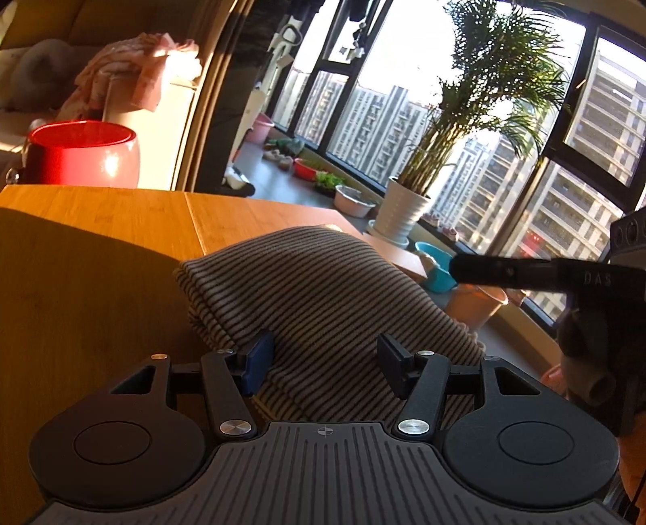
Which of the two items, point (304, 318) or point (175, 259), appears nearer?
point (304, 318)

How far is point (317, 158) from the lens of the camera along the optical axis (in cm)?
291.7

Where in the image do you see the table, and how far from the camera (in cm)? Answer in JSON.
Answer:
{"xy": [101, 259], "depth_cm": 21.0}

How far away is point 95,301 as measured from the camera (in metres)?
0.17

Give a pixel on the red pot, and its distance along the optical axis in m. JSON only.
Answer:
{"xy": [81, 156], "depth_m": 0.310}

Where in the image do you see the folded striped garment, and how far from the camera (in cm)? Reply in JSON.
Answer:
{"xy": [323, 299], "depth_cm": 16.1}

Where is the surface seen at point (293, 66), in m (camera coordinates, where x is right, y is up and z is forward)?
(-0.391, 2.616, 3.323)

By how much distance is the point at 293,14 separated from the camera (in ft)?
7.46

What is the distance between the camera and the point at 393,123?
7.833 feet

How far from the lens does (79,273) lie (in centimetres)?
18.5

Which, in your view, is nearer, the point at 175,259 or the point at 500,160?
the point at 175,259

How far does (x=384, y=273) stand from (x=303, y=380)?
85 millimetres

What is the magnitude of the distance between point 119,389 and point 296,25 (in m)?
4.38

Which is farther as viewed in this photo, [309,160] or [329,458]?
[309,160]

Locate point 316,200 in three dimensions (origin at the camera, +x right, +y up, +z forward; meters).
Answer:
(-0.054, 0.519, 2.320)

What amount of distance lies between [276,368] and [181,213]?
0.855 feet

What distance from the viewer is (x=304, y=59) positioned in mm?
3150

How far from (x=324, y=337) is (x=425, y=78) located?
263.2cm

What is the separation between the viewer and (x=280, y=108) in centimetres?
358.4

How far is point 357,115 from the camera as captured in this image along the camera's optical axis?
2.67 m
